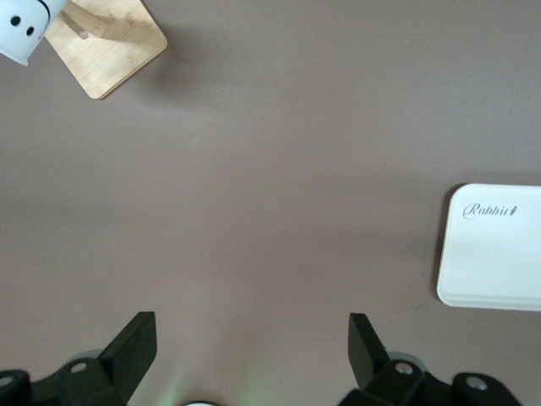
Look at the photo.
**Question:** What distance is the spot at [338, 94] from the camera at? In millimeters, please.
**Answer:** 530 millimeters.

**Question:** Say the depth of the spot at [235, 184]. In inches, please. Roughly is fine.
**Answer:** 22 inches.

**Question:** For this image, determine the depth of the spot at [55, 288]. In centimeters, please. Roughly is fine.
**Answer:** 63 centimeters.

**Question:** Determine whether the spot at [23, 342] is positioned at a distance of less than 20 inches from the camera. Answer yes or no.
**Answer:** No.

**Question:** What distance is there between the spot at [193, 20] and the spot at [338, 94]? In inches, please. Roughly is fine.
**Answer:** 10 inches.

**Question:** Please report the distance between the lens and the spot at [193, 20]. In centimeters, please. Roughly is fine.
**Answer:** 52 centimeters.

